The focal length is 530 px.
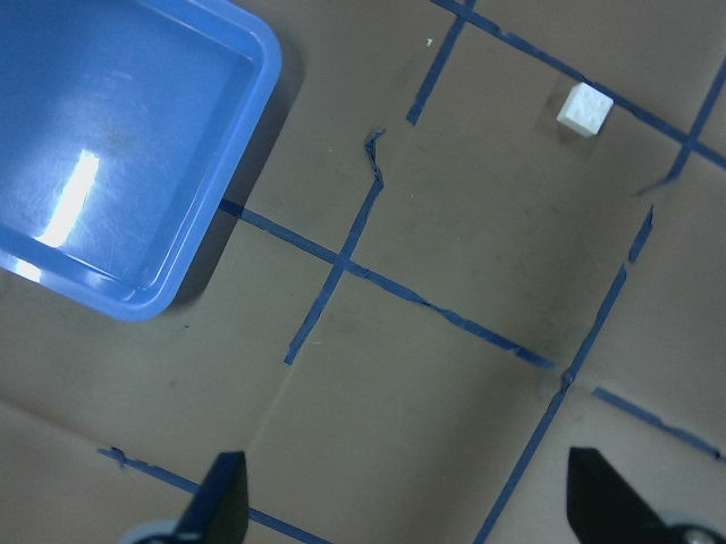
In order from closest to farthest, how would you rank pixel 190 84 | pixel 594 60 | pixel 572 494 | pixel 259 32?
pixel 572 494, pixel 259 32, pixel 190 84, pixel 594 60

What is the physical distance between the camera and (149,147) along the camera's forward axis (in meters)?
0.43

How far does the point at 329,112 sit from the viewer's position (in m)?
0.45

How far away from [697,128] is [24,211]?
58.9cm

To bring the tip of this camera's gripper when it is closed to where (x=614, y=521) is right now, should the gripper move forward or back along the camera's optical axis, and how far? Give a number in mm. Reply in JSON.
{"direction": "back", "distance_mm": 43}

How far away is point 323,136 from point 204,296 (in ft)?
0.56

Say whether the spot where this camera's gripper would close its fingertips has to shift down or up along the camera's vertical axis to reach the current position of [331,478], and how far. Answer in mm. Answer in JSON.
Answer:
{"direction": "down", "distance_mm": 129}

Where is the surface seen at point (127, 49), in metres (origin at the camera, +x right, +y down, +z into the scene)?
(-0.192, -0.182, 0.426)

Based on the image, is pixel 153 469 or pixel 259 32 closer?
pixel 259 32

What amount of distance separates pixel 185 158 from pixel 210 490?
36.6 cm

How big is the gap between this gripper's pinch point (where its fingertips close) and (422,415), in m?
0.33

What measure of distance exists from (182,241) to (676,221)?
437mm

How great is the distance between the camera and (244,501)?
14.2 centimetres

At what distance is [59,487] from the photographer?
458mm

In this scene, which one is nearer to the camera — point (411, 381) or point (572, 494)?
point (572, 494)

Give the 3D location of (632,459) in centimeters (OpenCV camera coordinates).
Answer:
(25.6, 17.8, 50.2)

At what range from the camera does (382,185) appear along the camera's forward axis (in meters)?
0.46

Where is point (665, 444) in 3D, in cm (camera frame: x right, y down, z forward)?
(28.8, 16.4, 50.3)

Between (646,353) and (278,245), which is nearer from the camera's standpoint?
(278,245)

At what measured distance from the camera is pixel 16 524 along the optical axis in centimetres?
45.7

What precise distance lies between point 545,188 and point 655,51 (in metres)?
0.16

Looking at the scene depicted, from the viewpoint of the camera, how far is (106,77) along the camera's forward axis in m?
0.43

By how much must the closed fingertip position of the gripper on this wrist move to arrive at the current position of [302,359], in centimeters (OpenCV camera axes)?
(-6.7, 1.8, 30.5)

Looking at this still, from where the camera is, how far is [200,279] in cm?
45.0

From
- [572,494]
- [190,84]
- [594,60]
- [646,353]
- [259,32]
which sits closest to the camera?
[572,494]

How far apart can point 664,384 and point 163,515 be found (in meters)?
0.48

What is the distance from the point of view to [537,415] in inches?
19.27
